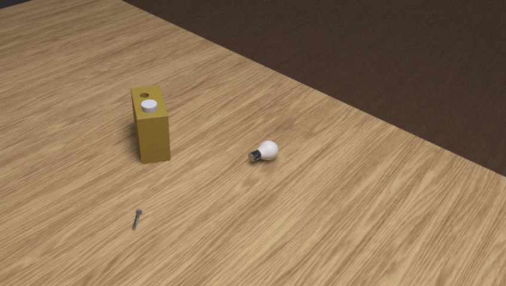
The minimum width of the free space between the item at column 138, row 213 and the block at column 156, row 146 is 8 centimetres.
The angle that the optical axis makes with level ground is 38°.
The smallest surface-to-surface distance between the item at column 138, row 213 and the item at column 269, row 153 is 14 centimetres.
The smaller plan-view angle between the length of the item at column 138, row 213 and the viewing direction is 1°.
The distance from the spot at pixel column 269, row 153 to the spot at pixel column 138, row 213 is 17 centimetres.
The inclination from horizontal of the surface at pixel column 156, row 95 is 0°.
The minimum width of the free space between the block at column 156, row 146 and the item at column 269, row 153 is 9 centimetres.
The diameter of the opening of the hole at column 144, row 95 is 1 centimetre.
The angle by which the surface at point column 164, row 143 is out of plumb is 0°.
